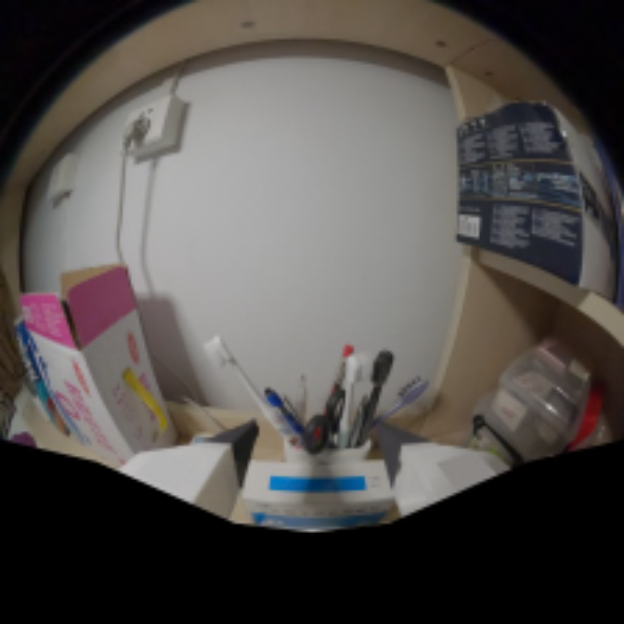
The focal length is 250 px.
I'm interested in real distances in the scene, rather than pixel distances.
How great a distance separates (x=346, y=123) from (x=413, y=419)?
16.90 inches

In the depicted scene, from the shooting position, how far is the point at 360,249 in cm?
31.0

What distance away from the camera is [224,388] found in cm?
38.5

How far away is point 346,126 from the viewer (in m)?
0.249

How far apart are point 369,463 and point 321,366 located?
18.3cm

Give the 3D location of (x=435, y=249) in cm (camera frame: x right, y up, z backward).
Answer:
(17.7, 9.2, -30.9)

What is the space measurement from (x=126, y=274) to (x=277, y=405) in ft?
0.746

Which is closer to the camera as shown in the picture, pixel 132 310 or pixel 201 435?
pixel 132 310

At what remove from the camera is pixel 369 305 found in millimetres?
337

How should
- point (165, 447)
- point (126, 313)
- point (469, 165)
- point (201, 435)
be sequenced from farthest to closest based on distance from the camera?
point (201, 435) → point (165, 447) → point (126, 313) → point (469, 165)

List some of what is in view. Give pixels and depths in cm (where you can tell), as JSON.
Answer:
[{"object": "white toothbrush", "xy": [240, 377]}, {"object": "socket", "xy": [160, 129]}, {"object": "clear plastic container", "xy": [536, 402]}, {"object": "dark printed box", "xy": [536, 174]}, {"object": "toothbrush holder", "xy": [330, 452], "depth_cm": 21.0}]

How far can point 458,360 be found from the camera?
279mm

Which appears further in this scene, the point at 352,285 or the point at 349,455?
the point at 352,285

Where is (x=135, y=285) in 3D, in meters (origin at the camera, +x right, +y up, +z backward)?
(-0.286, 0.046, -0.315)

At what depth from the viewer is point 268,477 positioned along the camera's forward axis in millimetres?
190

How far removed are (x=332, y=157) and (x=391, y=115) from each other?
11.8 centimetres

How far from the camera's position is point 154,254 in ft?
0.990

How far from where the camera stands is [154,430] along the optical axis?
250mm
